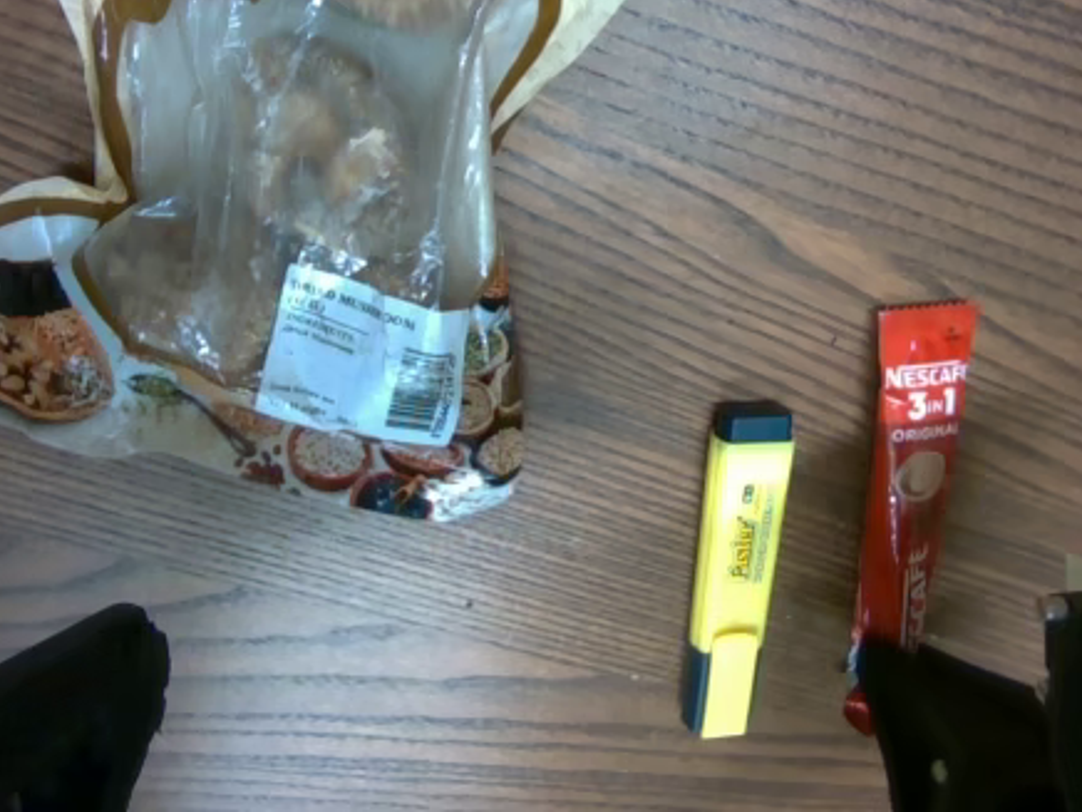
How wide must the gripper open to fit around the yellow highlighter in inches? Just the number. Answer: 1.0
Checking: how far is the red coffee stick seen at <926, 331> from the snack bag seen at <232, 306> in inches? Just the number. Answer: 7.7
